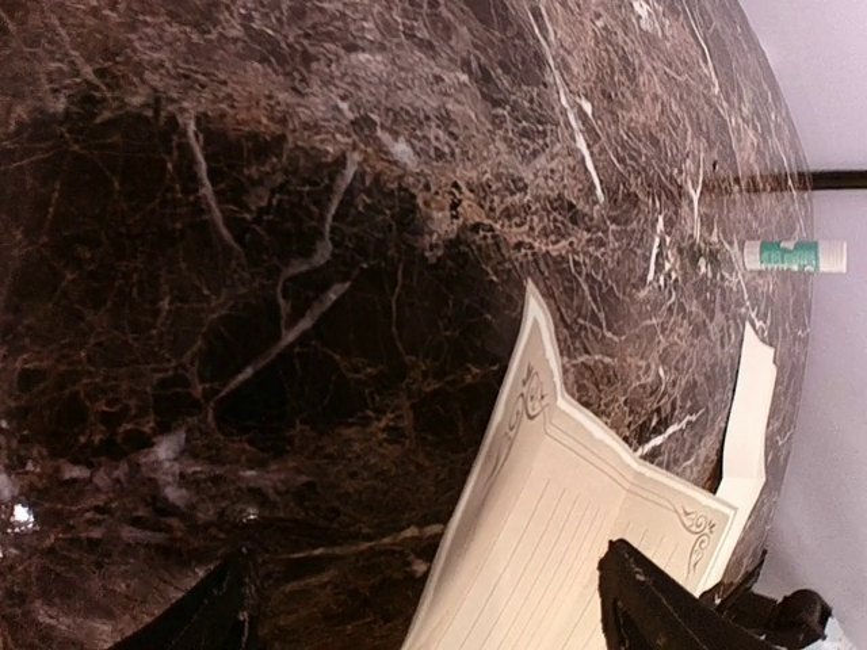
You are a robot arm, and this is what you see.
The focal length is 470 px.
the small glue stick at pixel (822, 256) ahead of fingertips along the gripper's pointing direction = 19.3 cm
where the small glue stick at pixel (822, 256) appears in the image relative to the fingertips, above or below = above
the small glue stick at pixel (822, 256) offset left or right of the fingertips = right: 29.5 cm
